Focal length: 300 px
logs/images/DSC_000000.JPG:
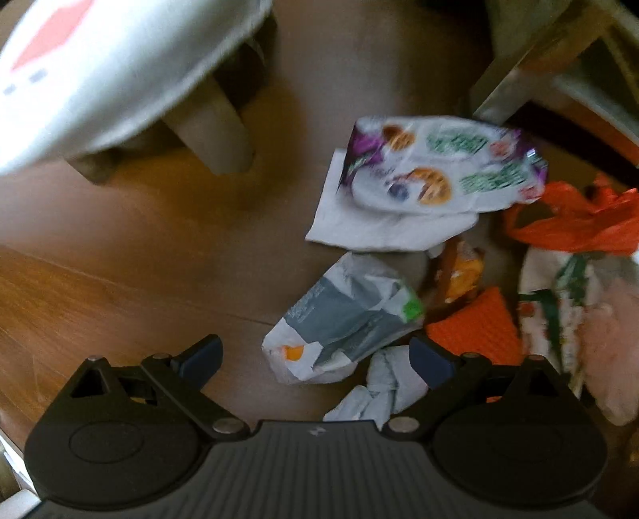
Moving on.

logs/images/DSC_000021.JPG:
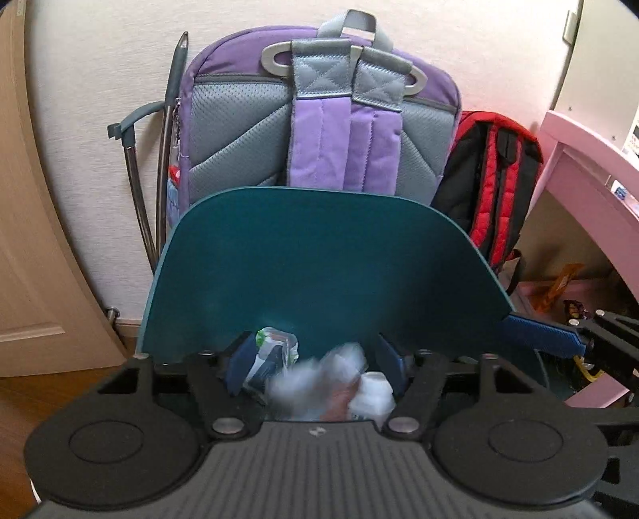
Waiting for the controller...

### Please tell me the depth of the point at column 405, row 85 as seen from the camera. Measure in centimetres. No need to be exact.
24cm

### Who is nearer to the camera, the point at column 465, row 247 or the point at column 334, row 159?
the point at column 465, row 247

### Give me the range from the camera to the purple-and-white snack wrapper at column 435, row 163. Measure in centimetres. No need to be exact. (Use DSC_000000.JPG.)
21cm

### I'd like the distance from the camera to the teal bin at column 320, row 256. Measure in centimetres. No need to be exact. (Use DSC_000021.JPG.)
28cm

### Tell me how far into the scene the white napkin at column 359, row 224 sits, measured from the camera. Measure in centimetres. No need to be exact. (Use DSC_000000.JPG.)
21cm

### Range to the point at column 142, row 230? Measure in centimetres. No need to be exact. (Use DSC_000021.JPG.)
45cm

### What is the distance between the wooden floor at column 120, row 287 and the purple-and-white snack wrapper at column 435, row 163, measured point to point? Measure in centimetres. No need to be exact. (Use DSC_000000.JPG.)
30cm

